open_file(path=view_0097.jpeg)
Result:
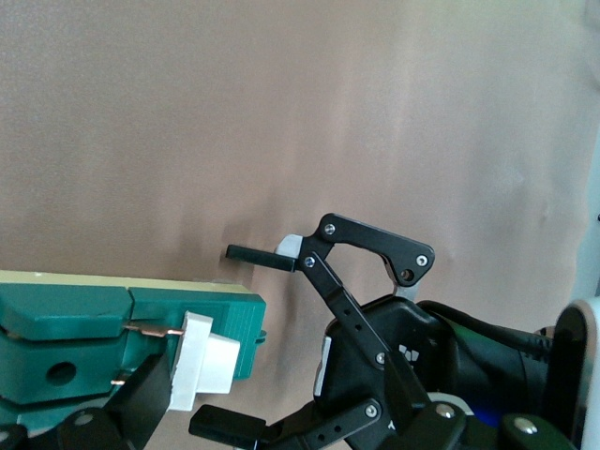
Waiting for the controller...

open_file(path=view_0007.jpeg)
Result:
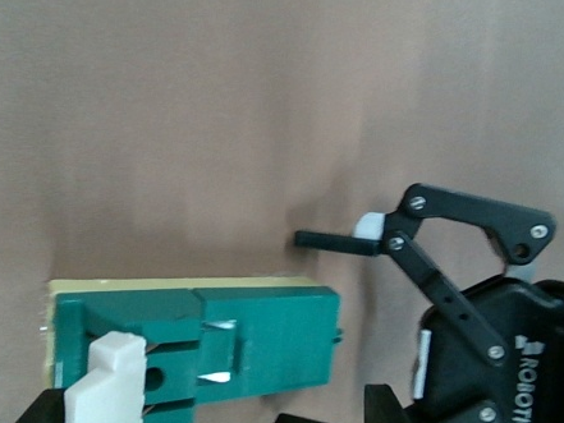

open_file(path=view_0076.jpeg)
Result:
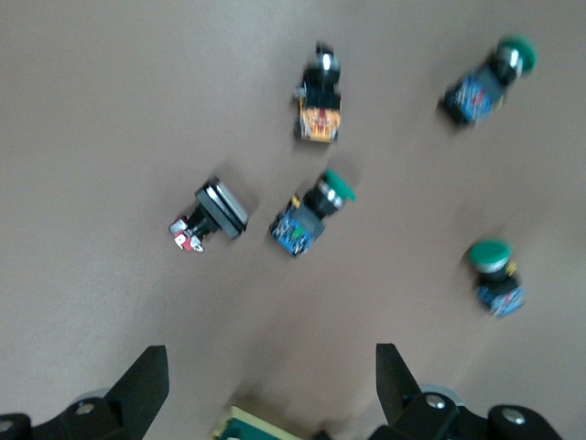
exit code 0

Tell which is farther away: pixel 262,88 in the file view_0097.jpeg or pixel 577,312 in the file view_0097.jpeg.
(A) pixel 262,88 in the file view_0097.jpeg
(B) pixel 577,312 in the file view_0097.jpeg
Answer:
(A) pixel 262,88 in the file view_0097.jpeg
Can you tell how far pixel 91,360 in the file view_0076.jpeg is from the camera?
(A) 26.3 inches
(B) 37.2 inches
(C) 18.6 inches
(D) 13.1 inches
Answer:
(D) 13.1 inches
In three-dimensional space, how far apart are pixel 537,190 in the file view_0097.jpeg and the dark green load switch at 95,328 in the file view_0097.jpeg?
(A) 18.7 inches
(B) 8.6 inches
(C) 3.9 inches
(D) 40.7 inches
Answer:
(A) 18.7 inches
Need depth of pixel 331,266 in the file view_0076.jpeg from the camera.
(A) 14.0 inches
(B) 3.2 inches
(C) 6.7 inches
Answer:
(A) 14.0 inches
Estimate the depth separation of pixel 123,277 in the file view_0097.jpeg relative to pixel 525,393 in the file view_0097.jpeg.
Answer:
1.0 inches.
